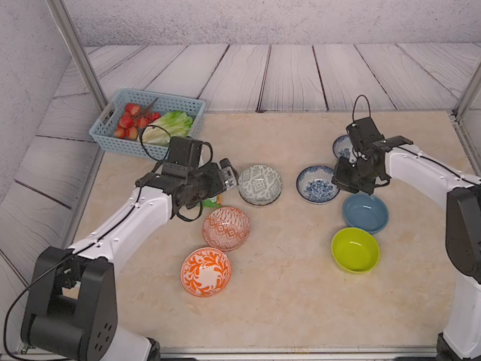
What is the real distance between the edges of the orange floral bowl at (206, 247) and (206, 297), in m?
0.110
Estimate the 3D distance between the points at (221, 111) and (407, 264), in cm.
72.7
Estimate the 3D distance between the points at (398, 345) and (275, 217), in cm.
39.5
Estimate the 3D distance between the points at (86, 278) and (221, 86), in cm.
83.1
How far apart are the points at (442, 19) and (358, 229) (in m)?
0.612
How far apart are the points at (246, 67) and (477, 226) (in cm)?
79.2
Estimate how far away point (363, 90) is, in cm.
121.3
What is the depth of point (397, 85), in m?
1.193
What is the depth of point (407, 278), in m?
0.888
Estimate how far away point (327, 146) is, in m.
1.148
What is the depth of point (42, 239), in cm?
91.5
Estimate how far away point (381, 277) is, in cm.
88.8
